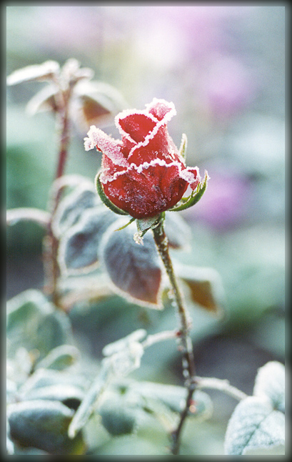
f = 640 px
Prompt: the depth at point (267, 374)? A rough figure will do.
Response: 27 cm.

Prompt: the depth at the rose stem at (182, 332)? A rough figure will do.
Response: 25 cm.

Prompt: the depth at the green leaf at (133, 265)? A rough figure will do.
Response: 25 cm.

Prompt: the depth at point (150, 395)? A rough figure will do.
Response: 30 cm.

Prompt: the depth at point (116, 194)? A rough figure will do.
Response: 21 cm.

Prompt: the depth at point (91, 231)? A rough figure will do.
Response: 27 cm.

